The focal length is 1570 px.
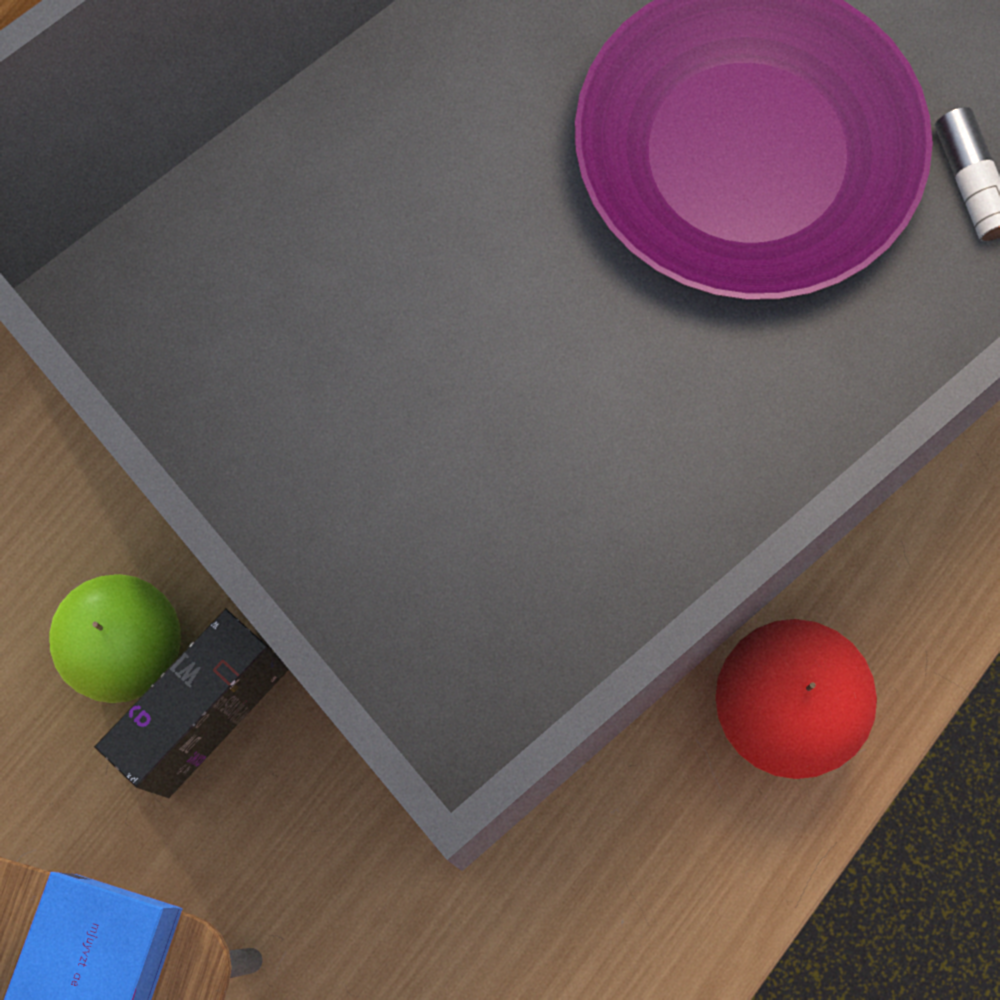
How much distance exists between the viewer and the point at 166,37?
75.6 cm

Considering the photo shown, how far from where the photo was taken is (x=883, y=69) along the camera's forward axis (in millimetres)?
843

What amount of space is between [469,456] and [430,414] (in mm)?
31

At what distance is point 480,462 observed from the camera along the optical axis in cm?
81.0

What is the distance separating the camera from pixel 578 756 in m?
0.67

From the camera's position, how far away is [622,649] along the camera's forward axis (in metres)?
0.78

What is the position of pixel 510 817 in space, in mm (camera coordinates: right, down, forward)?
(5, 137, 678)

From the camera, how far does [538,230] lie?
2.764 feet

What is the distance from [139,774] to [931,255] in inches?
19.14

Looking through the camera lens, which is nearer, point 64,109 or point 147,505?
point 64,109

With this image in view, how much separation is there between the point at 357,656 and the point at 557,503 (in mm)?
128

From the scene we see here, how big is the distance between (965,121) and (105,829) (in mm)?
575

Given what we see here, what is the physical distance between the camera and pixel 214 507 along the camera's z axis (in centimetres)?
80.5

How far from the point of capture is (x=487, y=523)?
801 millimetres

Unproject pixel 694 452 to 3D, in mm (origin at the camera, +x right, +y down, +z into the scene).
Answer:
(101, -25, 810)

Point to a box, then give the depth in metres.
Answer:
(192, 707), 0.712 metres

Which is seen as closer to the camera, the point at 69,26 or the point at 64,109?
the point at 69,26

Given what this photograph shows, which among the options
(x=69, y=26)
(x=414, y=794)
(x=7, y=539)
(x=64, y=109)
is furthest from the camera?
(x=7, y=539)
